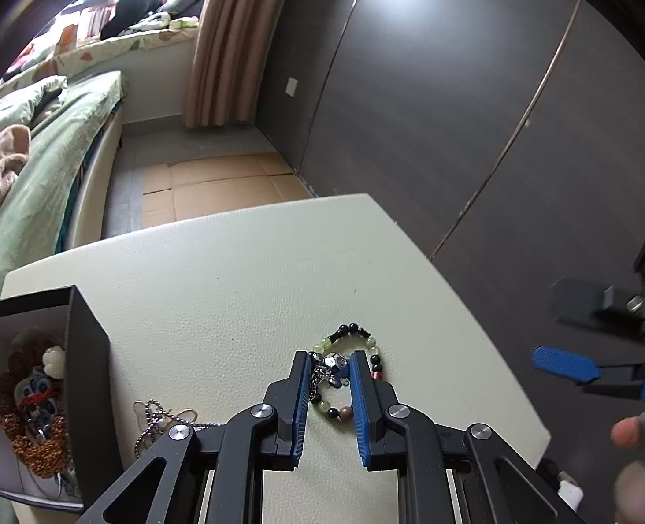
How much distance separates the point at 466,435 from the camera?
5.9 centimetres

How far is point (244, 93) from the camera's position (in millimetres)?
1271

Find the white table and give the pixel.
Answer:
(237, 269)

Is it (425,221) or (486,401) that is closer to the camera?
(486,401)

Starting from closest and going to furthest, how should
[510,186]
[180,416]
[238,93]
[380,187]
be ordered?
[180,416], [510,186], [380,187], [238,93]

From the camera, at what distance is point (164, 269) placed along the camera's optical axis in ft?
0.617

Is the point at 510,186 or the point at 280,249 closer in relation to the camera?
the point at 280,249

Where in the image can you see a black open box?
(83, 379)

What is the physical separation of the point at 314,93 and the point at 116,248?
1030 mm

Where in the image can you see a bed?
(39,180)

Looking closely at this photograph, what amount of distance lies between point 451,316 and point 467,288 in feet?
1.397

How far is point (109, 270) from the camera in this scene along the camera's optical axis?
0.171 meters

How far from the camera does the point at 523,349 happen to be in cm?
46.3

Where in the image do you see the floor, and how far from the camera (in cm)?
[220, 176], 105.8 cm

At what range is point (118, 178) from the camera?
2.967 ft

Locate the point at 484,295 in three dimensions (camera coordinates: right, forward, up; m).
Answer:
(0.377, 0.548, -0.070)

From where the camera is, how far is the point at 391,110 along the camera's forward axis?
672mm

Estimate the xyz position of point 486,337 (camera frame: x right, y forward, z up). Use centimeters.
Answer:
(15.8, 22.0, -6.9)

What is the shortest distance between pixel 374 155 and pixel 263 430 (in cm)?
81.9

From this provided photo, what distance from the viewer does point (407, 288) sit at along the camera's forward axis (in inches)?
9.45

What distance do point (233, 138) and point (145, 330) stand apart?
1430 millimetres
